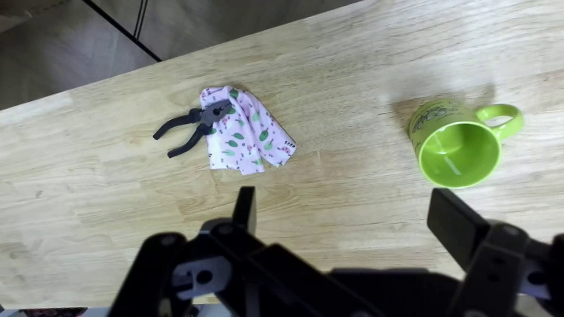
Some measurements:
<question>Tell me the distance from the viewpoint to the pink patterned cloth at (242, 136). (in mm)</question>
<answer>508 mm, roughly.</answer>
<question>What's the depth to the mug at (460, 153)? (in mm)</question>
<answer>Roughly 440 mm from the viewpoint.</answer>
<question>From where this photo was taken, how far away is point (77, 142)? (in mm)</question>
<answer>Point (77, 142) sits about 603 mm away.</answer>
<question>Distance between the mug at (460, 153) and point (332, 52) please
(in mm)</question>
<answer>Estimated: 222 mm.</answer>
<question>I'd like the distance from the camera to point (332, 52). (in mm)</question>
<answer>Roughly 437 mm from the viewpoint.</answer>
<question>Is point (429, 162) further back in the scene than point (107, 35)? Return a boolean.</question>
<answer>False</answer>
<question>Which has the lower depth value, point (467, 265) or point (341, 28)?</question>
<answer>Going with point (467, 265).</answer>
